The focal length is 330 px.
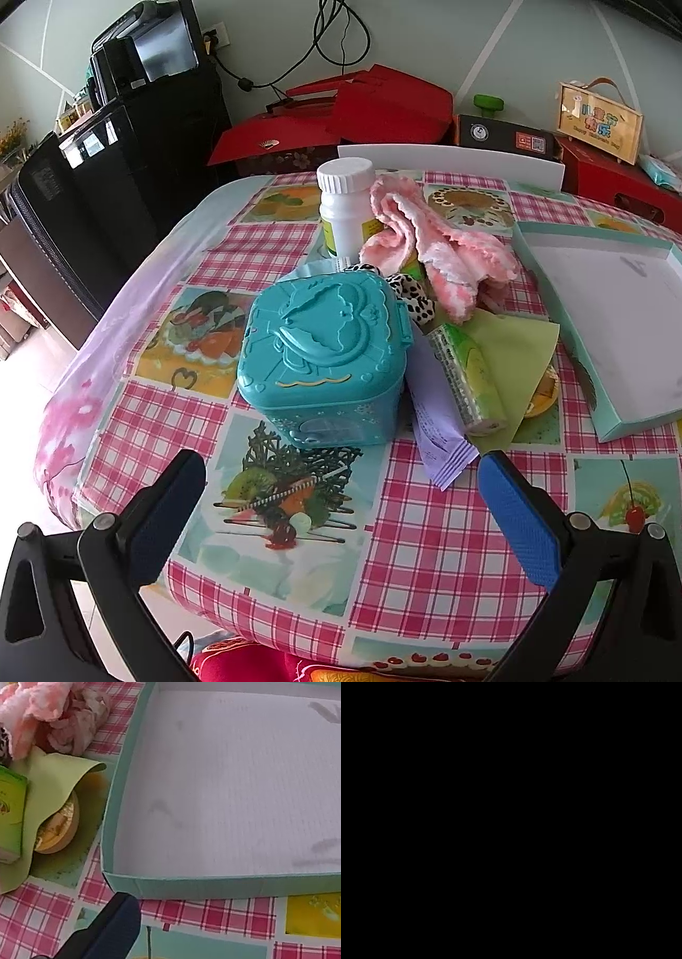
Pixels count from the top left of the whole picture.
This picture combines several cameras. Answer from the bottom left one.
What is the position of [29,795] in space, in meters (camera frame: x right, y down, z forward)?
(-0.109, -0.016, 0.232)

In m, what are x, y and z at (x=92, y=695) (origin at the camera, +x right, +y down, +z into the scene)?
(-0.082, -0.116, 0.297)

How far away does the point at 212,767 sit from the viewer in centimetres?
25.3

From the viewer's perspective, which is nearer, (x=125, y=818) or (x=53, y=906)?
(x=53, y=906)

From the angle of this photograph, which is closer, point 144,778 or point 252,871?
point 252,871

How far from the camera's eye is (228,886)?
0.172 meters

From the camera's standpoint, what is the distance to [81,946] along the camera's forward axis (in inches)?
3.30

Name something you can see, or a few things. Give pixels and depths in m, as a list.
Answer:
- tray (141, 766): 0.257 m

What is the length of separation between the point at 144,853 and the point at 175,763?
0.278ft

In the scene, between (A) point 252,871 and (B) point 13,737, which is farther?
(B) point 13,737

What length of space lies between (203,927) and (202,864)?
0.136ft

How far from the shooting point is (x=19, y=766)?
0.809 feet

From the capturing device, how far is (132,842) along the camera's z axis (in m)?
0.218

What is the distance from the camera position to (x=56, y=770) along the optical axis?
0.729 ft

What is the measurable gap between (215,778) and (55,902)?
14.9 cm

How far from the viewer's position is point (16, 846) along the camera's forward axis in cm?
21.0

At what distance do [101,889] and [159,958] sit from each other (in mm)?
58

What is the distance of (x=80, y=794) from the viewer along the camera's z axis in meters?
0.252
